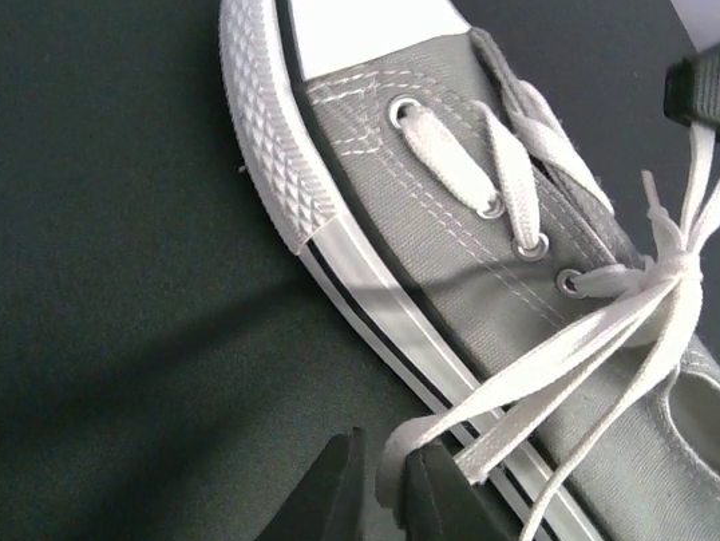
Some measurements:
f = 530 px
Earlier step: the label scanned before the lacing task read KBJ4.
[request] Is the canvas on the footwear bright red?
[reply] No, the canvas is grey.
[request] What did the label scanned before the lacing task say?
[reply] KBJ4
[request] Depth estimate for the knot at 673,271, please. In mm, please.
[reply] 120 millimeters
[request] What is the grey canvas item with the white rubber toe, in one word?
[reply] Shoe
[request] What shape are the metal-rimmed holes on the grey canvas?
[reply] Round, like small rings
